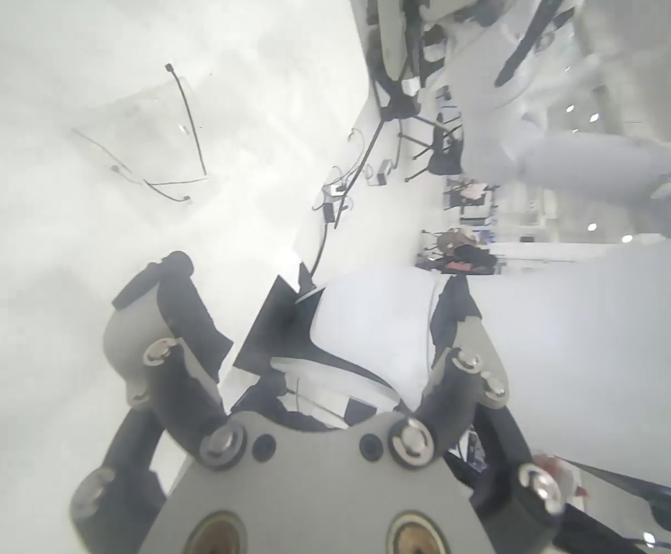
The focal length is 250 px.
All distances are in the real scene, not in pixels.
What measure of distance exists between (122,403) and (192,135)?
10.85 inches

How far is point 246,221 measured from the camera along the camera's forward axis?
0.329 m

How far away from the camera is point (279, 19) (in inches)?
13.52

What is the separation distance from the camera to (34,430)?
180 mm

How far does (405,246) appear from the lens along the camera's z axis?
11.116ft

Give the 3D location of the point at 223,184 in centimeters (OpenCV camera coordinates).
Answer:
(-13.8, -11.3, 29.5)

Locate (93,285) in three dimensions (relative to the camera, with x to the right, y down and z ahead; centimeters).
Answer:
(-20.5, 0.7, 20.1)

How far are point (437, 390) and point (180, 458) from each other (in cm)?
33.1

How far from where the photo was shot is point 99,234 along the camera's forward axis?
0.201 metres

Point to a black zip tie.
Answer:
[188,115]

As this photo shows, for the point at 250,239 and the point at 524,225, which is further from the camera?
the point at 524,225

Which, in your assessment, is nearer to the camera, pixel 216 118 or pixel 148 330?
pixel 148 330

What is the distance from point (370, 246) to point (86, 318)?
2.275m

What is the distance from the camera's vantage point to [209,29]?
0.261m

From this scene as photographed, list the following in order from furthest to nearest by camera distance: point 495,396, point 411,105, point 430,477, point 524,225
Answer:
point 524,225 → point 411,105 → point 495,396 → point 430,477

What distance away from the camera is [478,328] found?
99mm

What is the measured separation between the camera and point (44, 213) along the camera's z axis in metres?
0.172

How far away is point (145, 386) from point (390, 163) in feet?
8.911

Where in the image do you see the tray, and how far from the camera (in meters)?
(133,102), 0.210 meters
